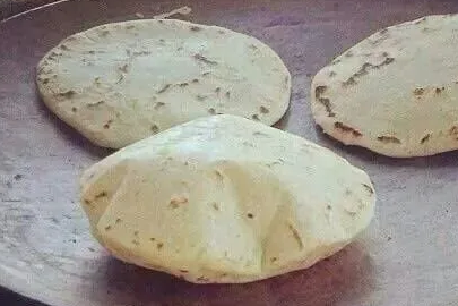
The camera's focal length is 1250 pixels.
Relative to the camera, the flat bread at (225, 201) sits at a depth of 67.0 centimeters.
Measured end to end, the flat bread at (225, 201) is approximately 15.7 centimeters.
